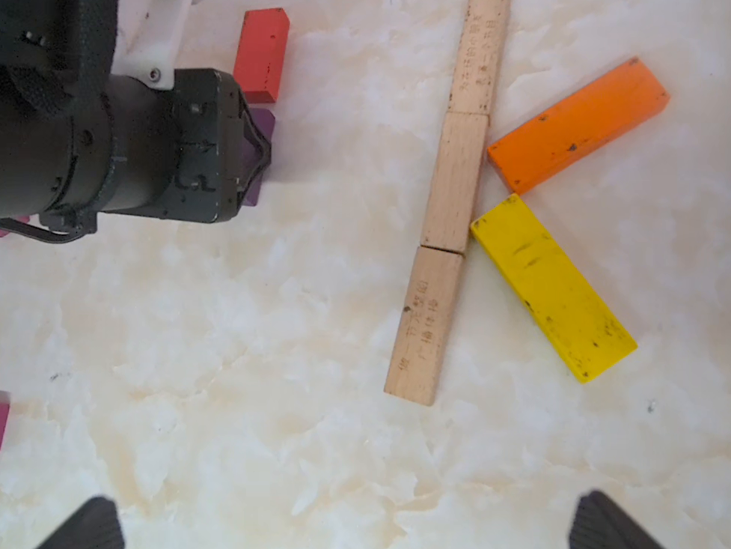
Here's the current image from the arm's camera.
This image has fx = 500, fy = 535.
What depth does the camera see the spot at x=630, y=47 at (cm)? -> I'd say 28.8 cm.
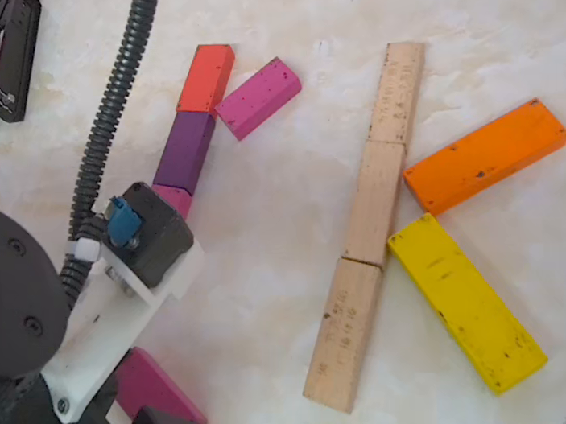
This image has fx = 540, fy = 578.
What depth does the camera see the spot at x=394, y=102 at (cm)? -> I'd say 36.2 cm.
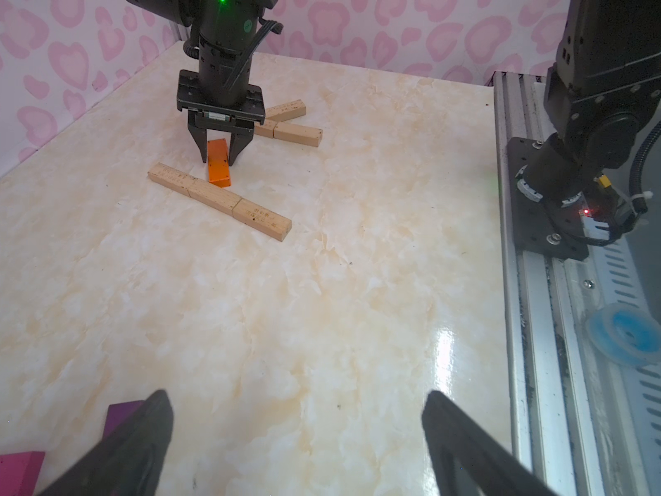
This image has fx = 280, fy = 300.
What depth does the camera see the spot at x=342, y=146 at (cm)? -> I'd say 44.7 cm.
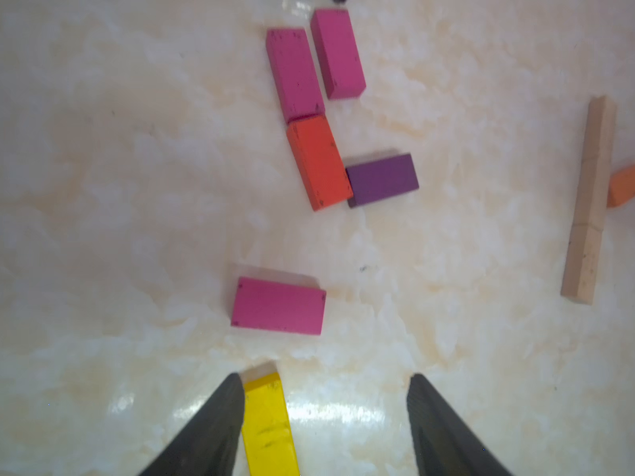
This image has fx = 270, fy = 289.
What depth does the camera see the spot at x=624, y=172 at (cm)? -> I'd say 29.9 cm.
